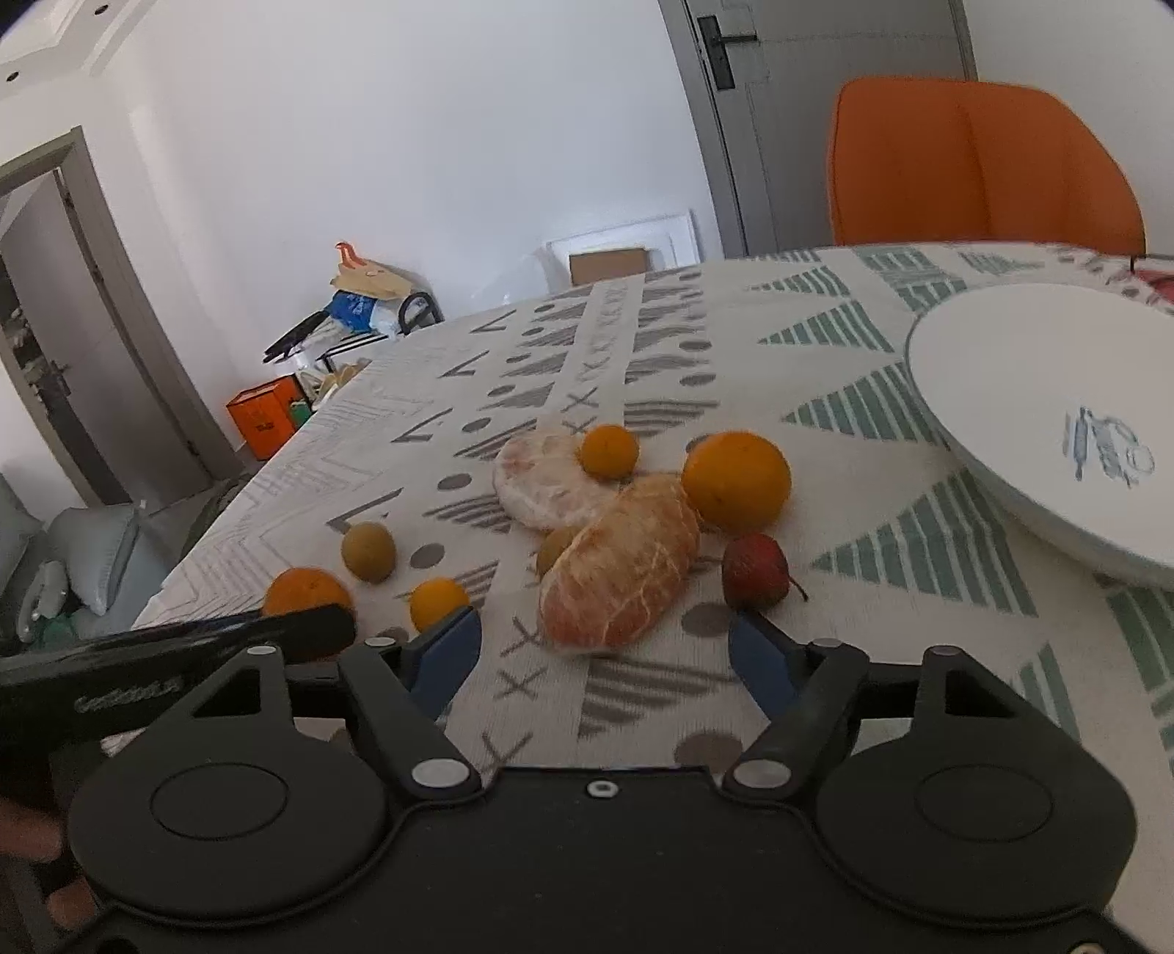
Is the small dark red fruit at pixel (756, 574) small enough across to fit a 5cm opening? yes
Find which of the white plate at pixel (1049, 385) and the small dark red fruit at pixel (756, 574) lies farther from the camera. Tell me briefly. Looks like the white plate.
